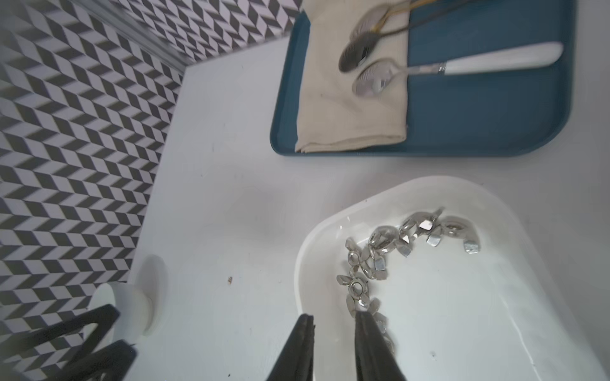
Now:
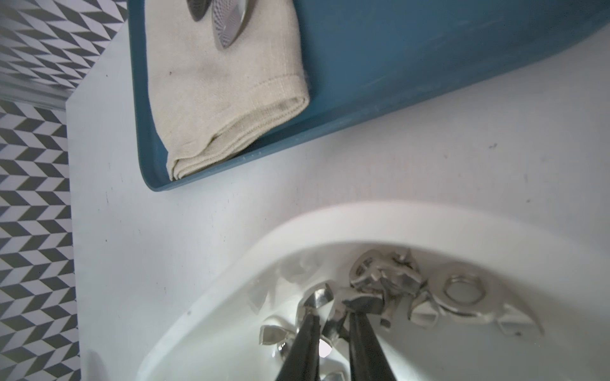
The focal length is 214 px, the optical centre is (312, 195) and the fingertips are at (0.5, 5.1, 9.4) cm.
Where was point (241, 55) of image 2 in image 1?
[372, 104]
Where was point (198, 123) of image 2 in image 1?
[337, 129]
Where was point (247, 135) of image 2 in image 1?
[366, 144]
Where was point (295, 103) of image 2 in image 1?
[397, 137]
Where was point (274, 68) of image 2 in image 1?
[394, 120]
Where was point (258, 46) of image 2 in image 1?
[385, 105]
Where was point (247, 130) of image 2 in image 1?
[366, 141]
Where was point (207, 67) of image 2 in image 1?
[348, 101]
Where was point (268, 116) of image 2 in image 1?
[381, 139]
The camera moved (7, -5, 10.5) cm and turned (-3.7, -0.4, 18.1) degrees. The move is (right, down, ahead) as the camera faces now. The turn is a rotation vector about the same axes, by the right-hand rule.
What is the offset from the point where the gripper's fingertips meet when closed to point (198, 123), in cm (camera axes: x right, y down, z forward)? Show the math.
In image 1: (337, 129)
Lens distortion: small
Without the rotation = (337, 129) rotated by (3.7, 0.4, -18.1) degrees = (315, 109)
Parallax in x = 315 − 198 = 117 px
Pixels from centre = 315 − 312 = 3 px
Depth = (focal length × move right − pixels from centre × move ahead) / parallax = (214 × 7 − 3 × 10.5) / 117 = (1498 − 31.5) / 117 = 1466.5 / 117 = 12.5 cm
Right of the camera ≈ -6.7 cm
Down from the camera ≈ -4.0 cm
Offset = (right, down, depth) − fingertips = (-6.7, -4.0, 12.5) − (0.5, 5.1, 9.4) = (-7.2, -9.1, 3.1) cm
Is that point where the fingertips would close? no
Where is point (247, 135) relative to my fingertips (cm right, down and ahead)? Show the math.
In image 1: (366, 144)
Lens distortion: small
Without the rotation = (366, 144) rotated by (3.7, 0.4, -18.1) degrees = (348, 114)
Parallax in x = 348 − 247 = 101 px
Pixels from centre = 348 − 312 = 36 px
Depth = (focal length × move right − pixels from centre × move ahead) / parallax = (214 × 7 − 36 × 10.5) / 101 = (1498 − 378) / 101 = 1120 / 101 = 11.1 cm
Right of the camera ≈ -3.4 cm
Down from the camera ≈ -2.9 cm
Offset = (right, down, depth) − fingertips = (-3.4, -2.9, 11.1) − (0.5, 5.1, 9.4) = (-3.9, -8.0, 1.7) cm
Is that point where the fingertips would close? no
